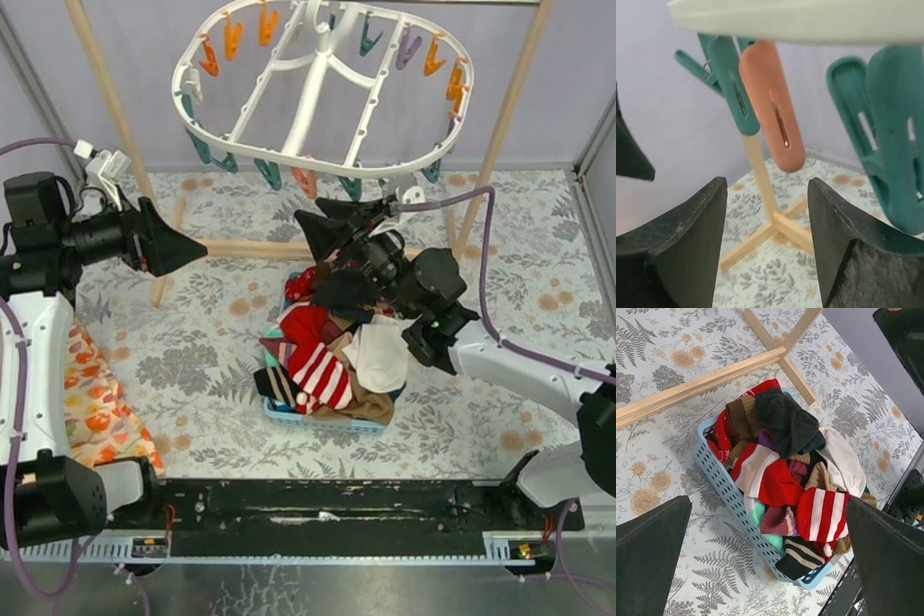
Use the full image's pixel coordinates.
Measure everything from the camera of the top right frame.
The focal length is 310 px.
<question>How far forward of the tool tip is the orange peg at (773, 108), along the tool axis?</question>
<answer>about 30mm</answer>
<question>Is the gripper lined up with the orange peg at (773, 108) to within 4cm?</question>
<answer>yes</answer>
